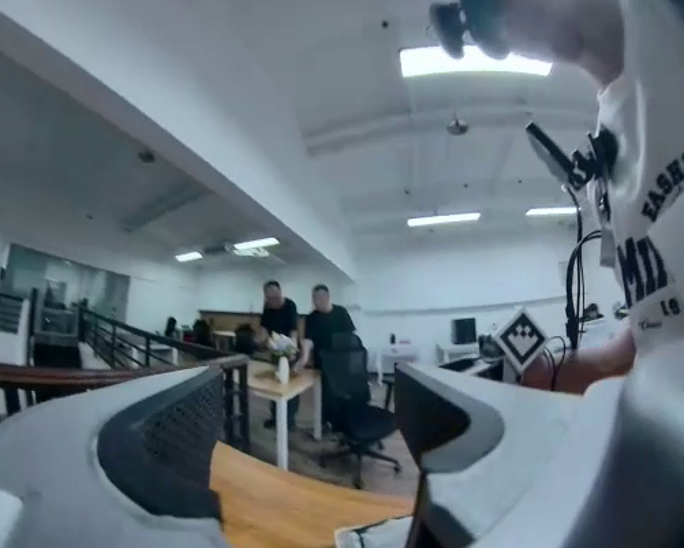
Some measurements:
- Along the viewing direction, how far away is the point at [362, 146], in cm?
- around 262 centimeters
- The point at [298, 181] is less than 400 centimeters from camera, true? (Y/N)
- Y
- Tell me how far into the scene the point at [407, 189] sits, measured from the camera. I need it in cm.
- around 356 centimeters
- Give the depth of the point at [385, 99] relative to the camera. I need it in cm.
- around 196 centimeters
